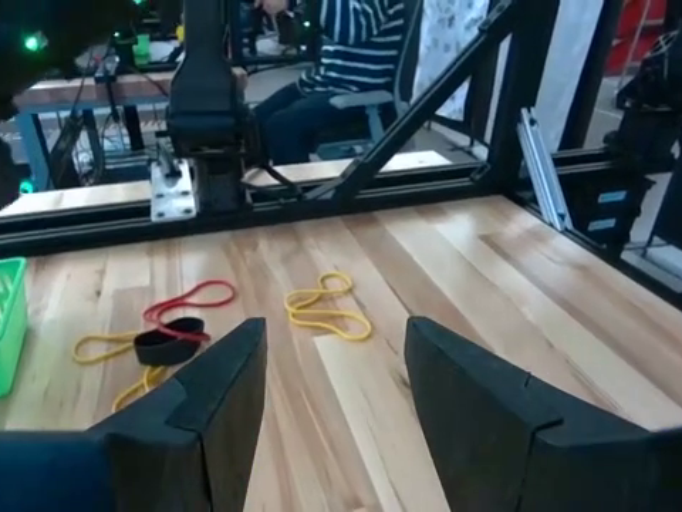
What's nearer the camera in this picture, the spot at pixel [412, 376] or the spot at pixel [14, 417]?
the spot at pixel [412, 376]
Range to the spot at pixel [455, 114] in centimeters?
347.5 cm
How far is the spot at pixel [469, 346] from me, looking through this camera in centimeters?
9.0 cm
